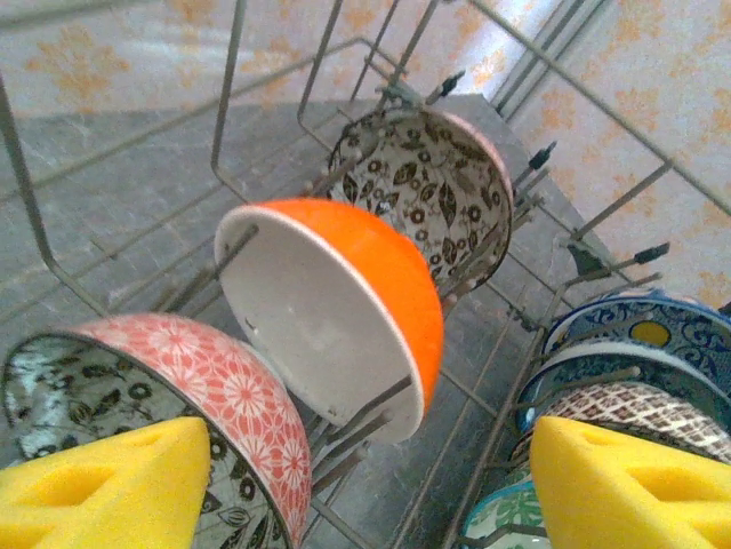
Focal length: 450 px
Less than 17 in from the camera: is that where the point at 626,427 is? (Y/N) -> Y
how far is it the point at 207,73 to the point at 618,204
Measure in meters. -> 0.324 m
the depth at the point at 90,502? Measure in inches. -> Somewhere near 2.4 in.
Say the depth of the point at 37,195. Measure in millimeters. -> Depth: 276 mm.
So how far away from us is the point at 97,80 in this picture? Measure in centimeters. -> 31.2 cm from the camera.
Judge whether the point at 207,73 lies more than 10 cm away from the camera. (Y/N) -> Y
